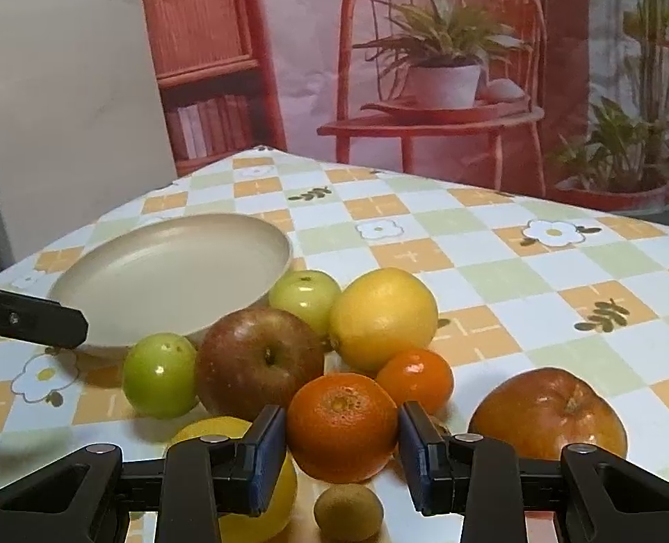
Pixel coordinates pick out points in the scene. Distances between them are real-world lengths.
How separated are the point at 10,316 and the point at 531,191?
105.4 centimetres

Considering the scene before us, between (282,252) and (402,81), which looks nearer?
(282,252)

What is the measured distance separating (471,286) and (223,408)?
0.679 ft

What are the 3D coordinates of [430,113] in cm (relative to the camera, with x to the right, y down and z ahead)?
(18.3, -30.4, 95.5)

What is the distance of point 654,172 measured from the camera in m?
1.058

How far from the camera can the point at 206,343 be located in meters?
0.250

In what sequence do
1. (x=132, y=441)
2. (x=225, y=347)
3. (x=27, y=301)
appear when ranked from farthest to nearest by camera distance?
(x=132, y=441), (x=225, y=347), (x=27, y=301)

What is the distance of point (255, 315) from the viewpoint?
25.4cm

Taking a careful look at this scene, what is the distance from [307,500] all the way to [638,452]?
165 mm

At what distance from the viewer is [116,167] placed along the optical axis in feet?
3.971

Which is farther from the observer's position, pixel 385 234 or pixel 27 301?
pixel 385 234

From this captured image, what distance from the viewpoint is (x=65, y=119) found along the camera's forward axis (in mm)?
1136

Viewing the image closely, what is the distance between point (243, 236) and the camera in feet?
1.439

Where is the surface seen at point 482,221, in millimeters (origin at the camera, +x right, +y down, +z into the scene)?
(135, -46, 461)

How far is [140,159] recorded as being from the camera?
3.958 ft

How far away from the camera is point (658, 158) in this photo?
40.99 inches

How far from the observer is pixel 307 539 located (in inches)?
7.98

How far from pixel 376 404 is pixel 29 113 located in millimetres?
1325

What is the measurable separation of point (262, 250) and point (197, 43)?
59.6 cm

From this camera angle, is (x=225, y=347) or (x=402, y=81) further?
(x=402, y=81)

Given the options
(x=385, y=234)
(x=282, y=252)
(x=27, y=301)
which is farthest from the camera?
(x=385, y=234)

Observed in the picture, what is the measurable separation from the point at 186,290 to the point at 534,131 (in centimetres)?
85.4

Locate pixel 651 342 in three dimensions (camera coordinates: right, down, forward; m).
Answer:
(0.202, 0.043, 0.284)
